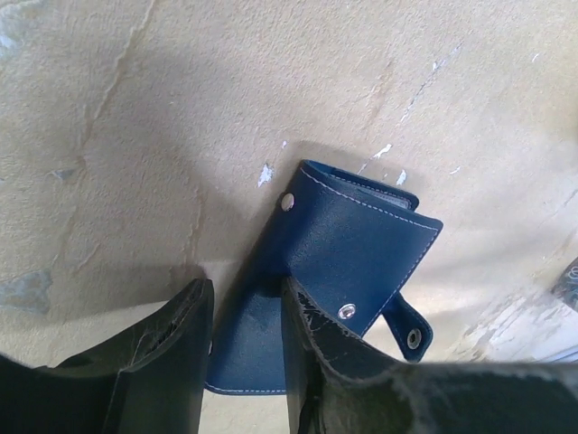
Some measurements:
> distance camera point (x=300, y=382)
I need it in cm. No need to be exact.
I'd say 8 cm.
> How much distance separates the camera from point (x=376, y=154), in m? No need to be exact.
Maybe 0.16 m.
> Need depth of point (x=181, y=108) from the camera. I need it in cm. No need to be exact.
Approximately 11 cm.
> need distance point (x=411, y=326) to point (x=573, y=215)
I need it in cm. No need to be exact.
Best guess: 21 cm.
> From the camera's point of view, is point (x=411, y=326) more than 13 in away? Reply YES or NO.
NO
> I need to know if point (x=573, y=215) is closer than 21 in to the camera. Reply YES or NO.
YES
